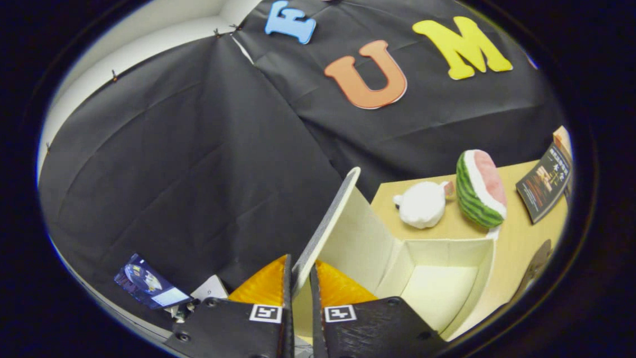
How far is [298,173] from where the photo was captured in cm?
88.7

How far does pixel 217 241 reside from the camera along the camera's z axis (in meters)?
0.729

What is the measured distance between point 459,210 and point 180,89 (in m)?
1.290

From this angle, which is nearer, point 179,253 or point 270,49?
point 179,253

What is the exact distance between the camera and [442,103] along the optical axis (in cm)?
50.5

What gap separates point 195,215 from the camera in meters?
0.677

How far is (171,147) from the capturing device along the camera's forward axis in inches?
23.66

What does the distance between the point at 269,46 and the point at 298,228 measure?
1.158 meters

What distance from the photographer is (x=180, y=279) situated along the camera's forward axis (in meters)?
0.614

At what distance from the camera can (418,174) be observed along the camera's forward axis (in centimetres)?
76.2

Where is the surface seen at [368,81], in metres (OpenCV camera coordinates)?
(0.219, -0.460, 0.624)

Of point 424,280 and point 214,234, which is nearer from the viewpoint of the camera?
point 424,280

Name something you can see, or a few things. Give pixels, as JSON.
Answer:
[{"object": "raised lid", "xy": [330, 225]}, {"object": "table", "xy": [509, 241]}]

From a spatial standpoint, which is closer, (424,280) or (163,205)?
(424,280)

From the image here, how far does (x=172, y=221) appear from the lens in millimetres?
614

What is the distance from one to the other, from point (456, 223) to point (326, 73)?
0.845m

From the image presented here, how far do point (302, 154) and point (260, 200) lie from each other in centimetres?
32.7

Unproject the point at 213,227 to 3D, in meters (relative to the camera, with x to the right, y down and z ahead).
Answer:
(-0.487, 0.266, 0.721)
